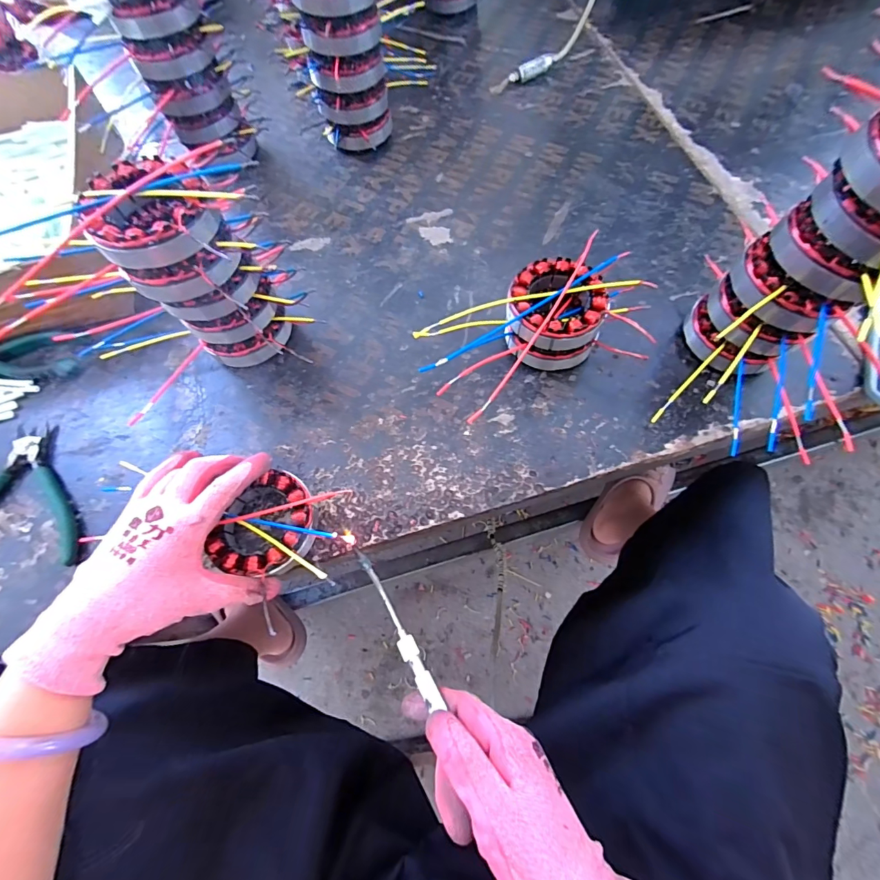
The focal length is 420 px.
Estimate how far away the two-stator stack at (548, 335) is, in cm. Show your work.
Endpoints: (424, 372), (628, 280)
Real size ~ 21.2 cm
Size in the image = sqrt((628 - 424)**2 + (372 - 280)**2) = 224 px
Distance from the camera = focal length * real size / size in the image = 420 * 21.2 / 224 = 39.8 cm
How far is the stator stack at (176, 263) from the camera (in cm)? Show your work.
Endpoints: (105, 173), (275, 355)
Real size ~ 21.4 cm
Size in the image = sqrt((275 - 105)**2 + (355 - 173)**2) = 249 px
Distance from the camera = focal length * real size / size in the image = 420 * 21.4 / 249 = 36.1 cm
